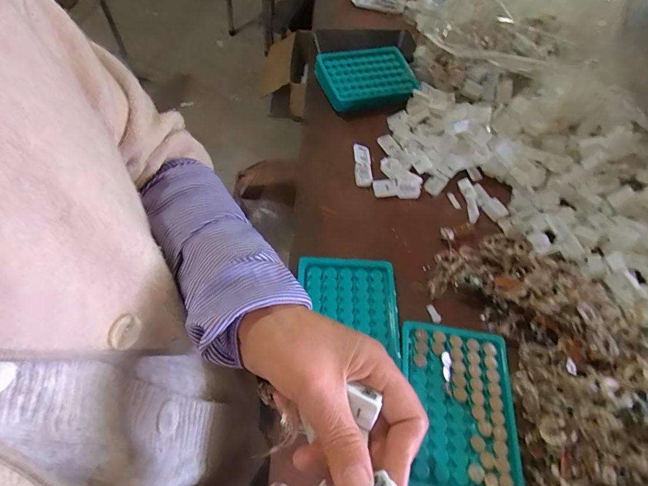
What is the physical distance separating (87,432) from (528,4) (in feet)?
2.756

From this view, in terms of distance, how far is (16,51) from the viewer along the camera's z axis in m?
0.193

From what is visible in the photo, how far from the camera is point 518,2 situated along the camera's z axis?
663 millimetres

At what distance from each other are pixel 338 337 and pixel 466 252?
9.31 inches

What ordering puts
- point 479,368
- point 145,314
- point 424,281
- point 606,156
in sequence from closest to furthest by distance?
point 145,314
point 479,368
point 424,281
point 606,156

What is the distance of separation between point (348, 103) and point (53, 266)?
0.422 metres

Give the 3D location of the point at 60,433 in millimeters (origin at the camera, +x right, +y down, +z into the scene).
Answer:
(-145, 106, 209)

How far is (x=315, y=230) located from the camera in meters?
0.431

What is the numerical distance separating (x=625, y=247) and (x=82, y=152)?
0.506 meters

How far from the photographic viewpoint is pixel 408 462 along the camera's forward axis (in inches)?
8.36

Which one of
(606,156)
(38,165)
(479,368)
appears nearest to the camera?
(38,165)

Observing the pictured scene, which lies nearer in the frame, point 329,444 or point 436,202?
point 329,444

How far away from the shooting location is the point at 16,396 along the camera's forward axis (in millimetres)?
199

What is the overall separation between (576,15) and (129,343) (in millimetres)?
700

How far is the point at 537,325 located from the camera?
0.360 meters

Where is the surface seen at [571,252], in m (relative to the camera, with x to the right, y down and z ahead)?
(0.272, 0.010, 0.416)

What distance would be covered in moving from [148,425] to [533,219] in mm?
441

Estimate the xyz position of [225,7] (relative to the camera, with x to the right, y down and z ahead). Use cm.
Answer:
(-54.2, -129.2, 207.4)

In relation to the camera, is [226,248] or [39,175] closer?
[39,175]

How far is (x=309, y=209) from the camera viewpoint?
0.441 metres

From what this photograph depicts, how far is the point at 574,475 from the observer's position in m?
0.275

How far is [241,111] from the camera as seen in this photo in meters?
1.860

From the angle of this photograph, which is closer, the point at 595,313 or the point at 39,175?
the point at 39,175
